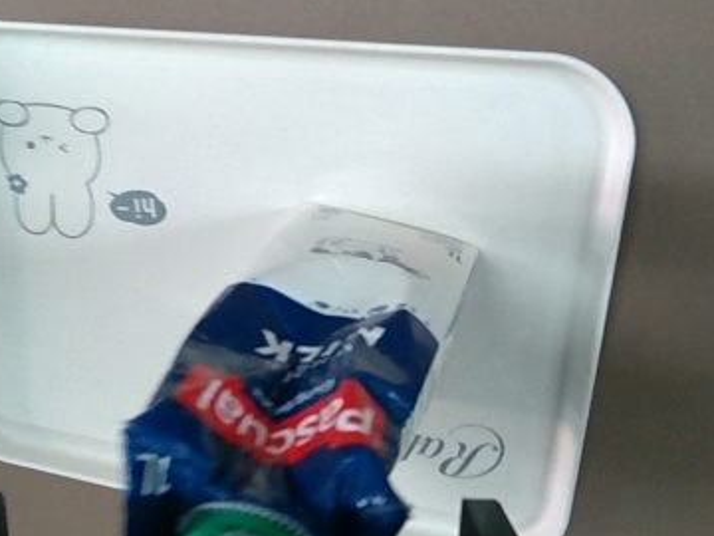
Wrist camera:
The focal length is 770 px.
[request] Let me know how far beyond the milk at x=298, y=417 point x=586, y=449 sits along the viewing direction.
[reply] 0.17 m
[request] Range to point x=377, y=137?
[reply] 0.32 m
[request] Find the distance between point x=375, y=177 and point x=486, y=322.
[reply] 0.08 m
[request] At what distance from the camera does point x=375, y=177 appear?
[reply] 0.32 m
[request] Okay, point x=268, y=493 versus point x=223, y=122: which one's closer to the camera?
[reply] Point x=268, y=493
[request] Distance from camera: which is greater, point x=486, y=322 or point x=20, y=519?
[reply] Point x=20, y=519
